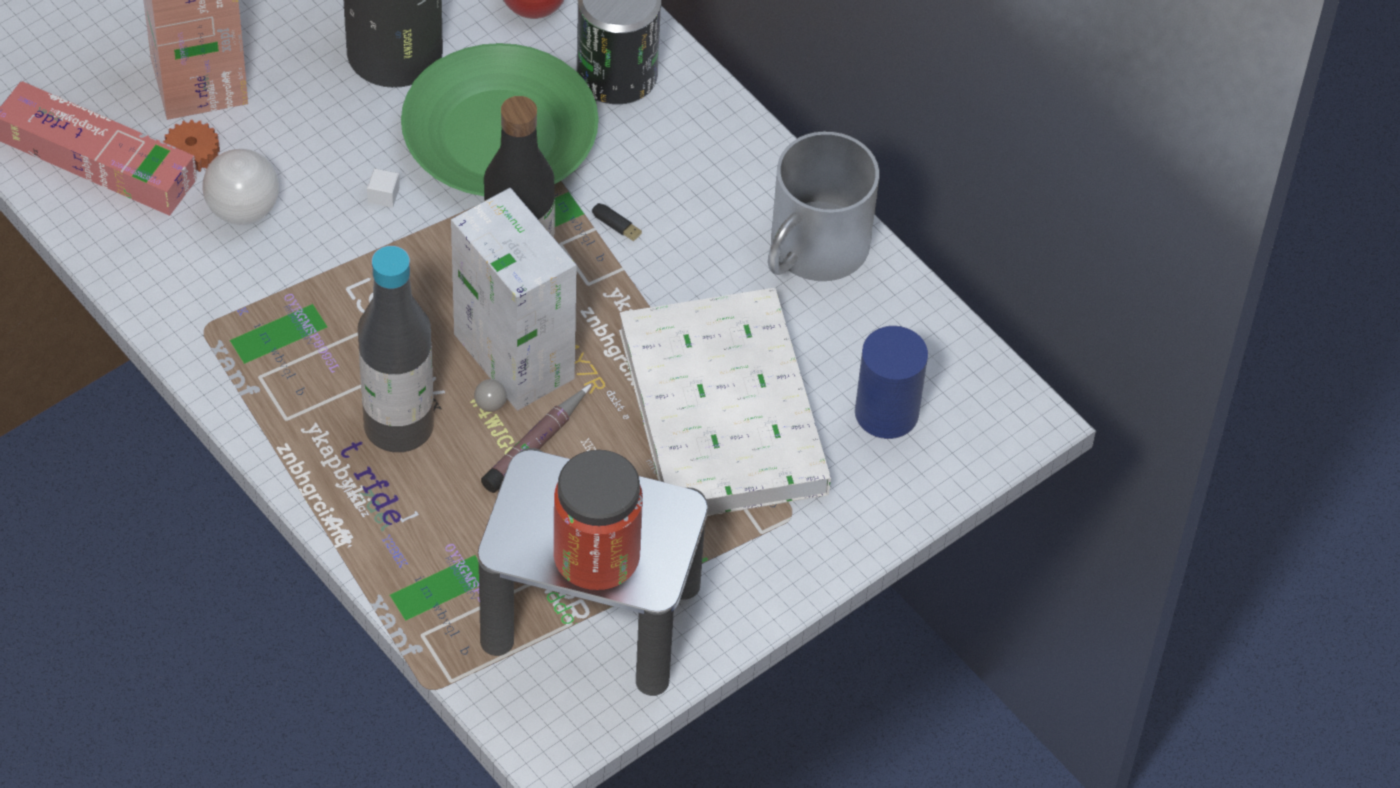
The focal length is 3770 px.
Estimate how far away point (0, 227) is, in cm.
392.2
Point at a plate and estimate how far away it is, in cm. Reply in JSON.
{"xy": [472, 100], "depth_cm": 339.9}
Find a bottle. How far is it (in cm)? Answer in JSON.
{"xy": [395, 358], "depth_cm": 307.1}
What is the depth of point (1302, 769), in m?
4.010
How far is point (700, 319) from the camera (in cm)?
324.2
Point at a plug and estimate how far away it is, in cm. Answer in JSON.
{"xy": [616, 221], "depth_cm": 332.1}
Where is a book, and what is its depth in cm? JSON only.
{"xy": [725, 401], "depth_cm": 319.4}
